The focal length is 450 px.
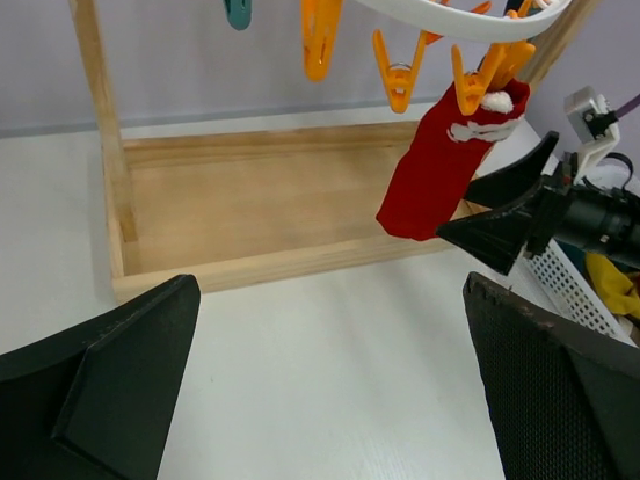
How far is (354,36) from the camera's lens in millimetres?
760

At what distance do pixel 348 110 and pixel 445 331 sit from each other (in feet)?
1.487

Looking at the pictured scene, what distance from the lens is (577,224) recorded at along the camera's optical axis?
1.301ft

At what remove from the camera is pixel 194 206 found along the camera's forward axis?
655 millimetres

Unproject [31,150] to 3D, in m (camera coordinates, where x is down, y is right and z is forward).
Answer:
(-0.132, -0.422, 0.657)

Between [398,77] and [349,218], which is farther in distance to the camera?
[349,218]

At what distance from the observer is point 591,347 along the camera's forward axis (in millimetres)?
85

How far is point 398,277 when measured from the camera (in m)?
0.664

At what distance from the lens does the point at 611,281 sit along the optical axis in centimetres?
61.4

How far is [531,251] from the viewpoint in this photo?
42.1cm

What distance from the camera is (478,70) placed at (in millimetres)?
307

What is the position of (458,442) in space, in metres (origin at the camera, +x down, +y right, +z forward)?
(0.244, 0.167, 0.549)

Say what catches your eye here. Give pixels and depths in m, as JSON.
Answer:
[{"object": "red sock", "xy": [451, 162], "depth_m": 0.421}]

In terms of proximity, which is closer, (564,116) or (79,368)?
(79,368)

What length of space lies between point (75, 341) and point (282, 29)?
70.5 centimetres

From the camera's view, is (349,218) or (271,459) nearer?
(271,459)

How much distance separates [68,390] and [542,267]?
0.698 meters

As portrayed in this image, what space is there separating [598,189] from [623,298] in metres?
0.293
